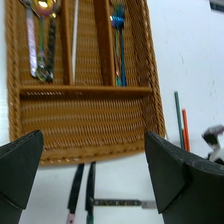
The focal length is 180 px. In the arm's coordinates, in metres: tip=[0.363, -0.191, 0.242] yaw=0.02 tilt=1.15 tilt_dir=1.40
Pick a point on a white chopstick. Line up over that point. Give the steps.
White chopstick: at (75, 38)
Going straight down, the gripper lands at: (53, 146)
Offset right in the picture ≈ 0.033 m
Offset up in the picture ≈ 0.231 m
Picture right, in the arm's axes = (cos(yaw), sin(yaw)) = (cos(0.02), sin(0.02)) = (1.000, 0.020)
Picture up, in the arm's axes = (-sin(yaw), cos(yaw)) = (-0.020, 1.000)
Move = offset right × picture right + offset up × picture up = 0.033 × (1.000, 0.020) + 0.231 × (-0.020, 1.000) = (0.028, 0.232) m
Goal = tip + move = (0.363, -0.191) + (0.028, 0.232) = (0.391, 0.041) m
Length of the move = √(0.028² + 0.232²) = 0.234 m
Lined up already (within 0.02 m)? 0.234 ≥ 0.02, so no
